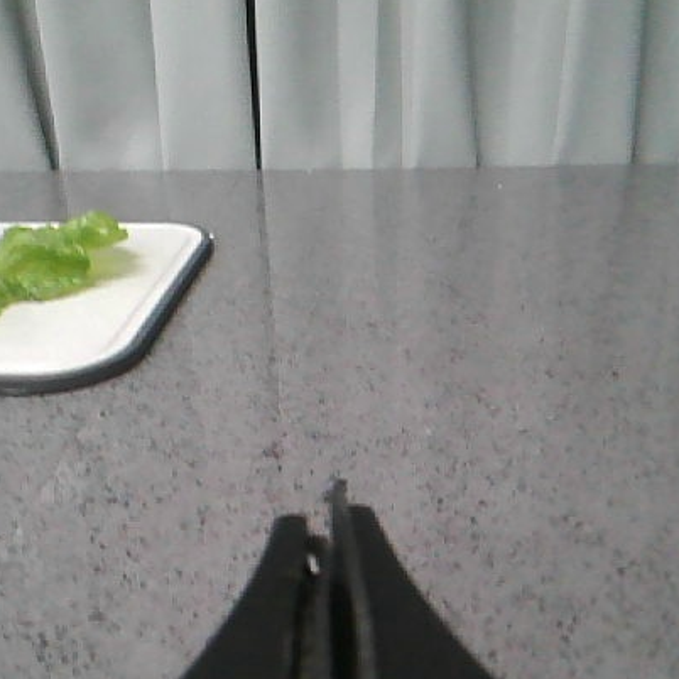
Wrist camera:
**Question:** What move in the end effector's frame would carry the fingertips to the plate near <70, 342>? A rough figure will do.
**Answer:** left 13cm / down 7cm / forward 30cm

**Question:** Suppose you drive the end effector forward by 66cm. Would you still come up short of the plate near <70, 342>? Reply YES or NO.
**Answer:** NO

